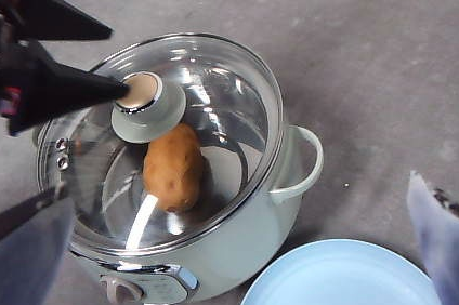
**Question:** Left or right: which way must the jaws travel to line up with the brown-orange potato at pixel x=174, y=167?
**Answer:** Left.

**Question:** How far forward until the jaws are level with the brown-orange potato at pixel x=174, y=167 in inches?
**Answer:** 11.9in.

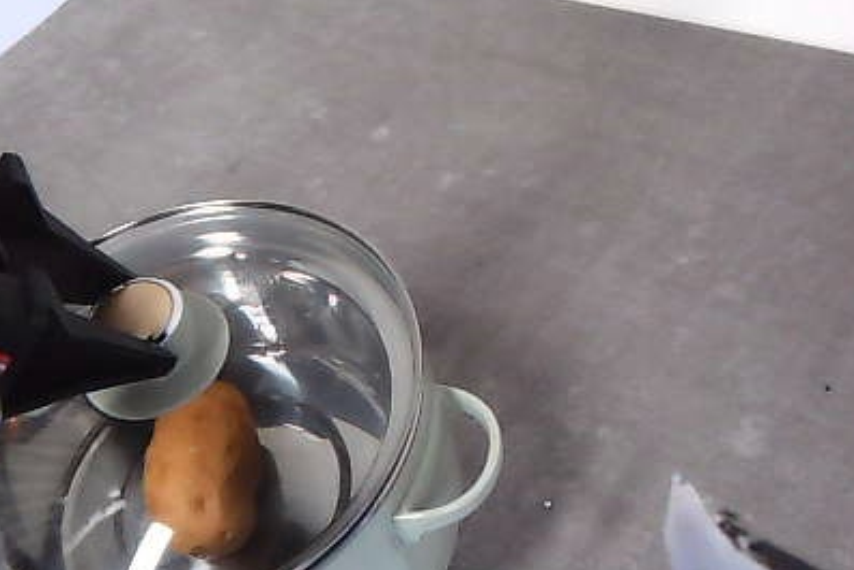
**Question:** Left or right: which way must the jaws travel to line up with the potato at pixel x=203, y=467?
**Answer:** Left.

**Question:** How far forward until the jaws are level with the potato at pixel x=203, y=467 in inches?
**Answer:** 11.8in.

